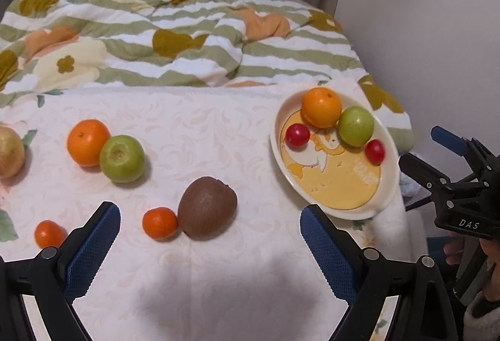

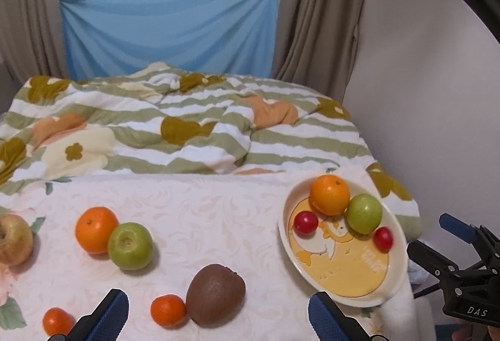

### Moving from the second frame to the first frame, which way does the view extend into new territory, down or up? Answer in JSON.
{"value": "down"}

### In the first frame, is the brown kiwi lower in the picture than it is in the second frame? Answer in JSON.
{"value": "no"}

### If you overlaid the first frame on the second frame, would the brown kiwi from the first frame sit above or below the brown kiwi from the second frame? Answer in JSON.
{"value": "above"}

